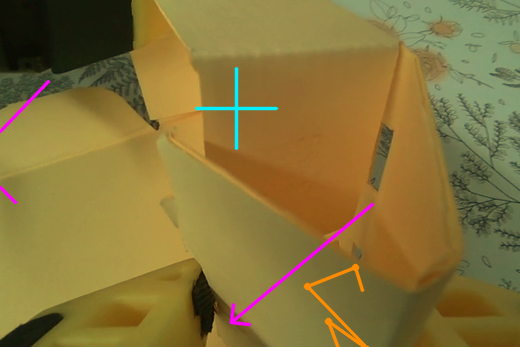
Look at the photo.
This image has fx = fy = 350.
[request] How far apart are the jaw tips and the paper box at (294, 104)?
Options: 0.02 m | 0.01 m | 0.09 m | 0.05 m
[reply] 0.05 m
